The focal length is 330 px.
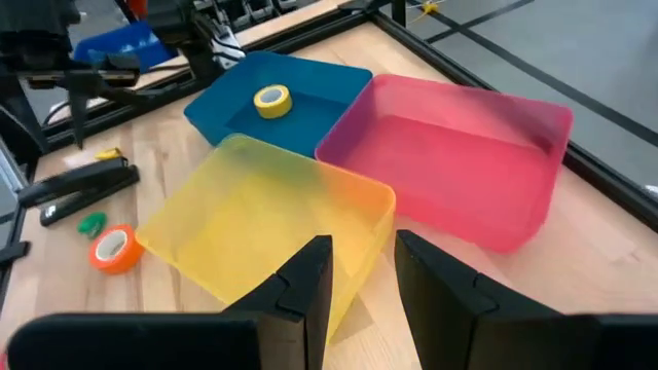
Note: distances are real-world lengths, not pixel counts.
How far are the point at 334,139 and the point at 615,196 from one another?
1.068 feet

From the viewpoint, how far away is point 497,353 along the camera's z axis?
52 millimetres

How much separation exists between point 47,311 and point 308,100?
47.6 centimetres

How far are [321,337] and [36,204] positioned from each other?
0.59 meters

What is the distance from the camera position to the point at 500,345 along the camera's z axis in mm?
51

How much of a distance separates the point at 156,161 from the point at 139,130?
0.12 metres

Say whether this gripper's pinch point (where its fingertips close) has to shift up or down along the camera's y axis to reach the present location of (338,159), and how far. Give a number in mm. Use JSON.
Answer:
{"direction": "up", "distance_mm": 56}

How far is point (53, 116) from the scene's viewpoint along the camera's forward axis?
0.69 m

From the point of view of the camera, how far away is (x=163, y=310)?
388mm

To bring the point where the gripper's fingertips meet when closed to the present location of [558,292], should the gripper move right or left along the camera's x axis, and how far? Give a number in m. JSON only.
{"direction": "right", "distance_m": 0.212}

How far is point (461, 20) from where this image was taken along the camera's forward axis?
2.36m

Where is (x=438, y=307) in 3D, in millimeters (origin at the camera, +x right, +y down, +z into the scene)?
(23, 26, 72)

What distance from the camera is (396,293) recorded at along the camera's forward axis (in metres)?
0.35

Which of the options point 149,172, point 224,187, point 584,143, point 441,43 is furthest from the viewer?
point 441,43

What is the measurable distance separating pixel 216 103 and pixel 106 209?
238 millimetres

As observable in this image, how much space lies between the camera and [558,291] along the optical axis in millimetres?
323

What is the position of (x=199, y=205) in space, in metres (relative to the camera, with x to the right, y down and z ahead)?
(-0.172, 0.023, 0.440)

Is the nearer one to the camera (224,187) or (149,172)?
(224,187)

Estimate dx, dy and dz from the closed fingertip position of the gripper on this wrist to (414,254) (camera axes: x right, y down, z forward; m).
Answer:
(0.011, -0.001, -0.024)

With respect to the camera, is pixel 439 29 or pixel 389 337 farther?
pixel 439 29

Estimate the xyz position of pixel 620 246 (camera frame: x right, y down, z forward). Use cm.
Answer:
(29.7, 6.0, 33.8)

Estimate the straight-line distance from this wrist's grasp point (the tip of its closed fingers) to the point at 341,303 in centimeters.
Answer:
22.7

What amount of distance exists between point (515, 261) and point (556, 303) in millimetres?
51

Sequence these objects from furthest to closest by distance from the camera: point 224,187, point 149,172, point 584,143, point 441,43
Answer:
point 441,43, point 584,143, point 149,172, point 224,187

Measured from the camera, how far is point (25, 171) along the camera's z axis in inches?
23.40

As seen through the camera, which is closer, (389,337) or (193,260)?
(389,337)

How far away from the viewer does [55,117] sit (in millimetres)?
687
